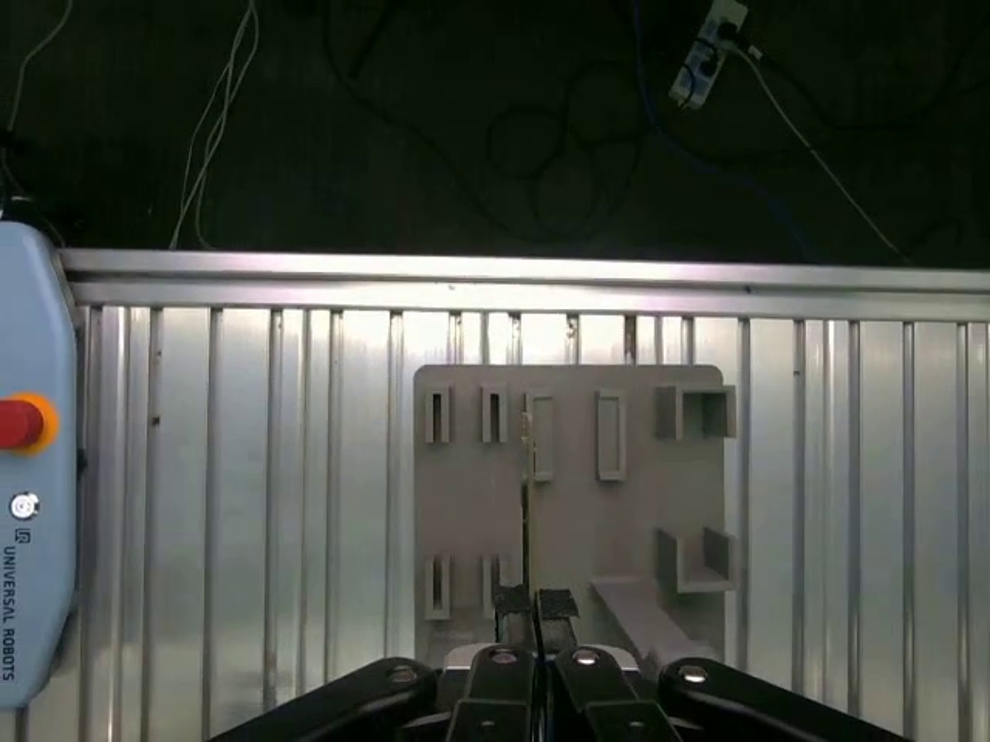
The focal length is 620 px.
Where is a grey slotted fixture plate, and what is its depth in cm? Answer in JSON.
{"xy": [466, 518], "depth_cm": 40.3}
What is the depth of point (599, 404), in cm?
40.0
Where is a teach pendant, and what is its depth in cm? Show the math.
Location: (23, 466)
Opposite edges: (38, 232), (38, 691)
Span in the image = 691 - 232 = 459 px
Actual span: about 28.1 cm
Distance from the camera = focal length * actual span / span in the image = 620 * 28.1 / 459 = 38.0 cm
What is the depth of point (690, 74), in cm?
125.4
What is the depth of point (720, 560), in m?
0.383
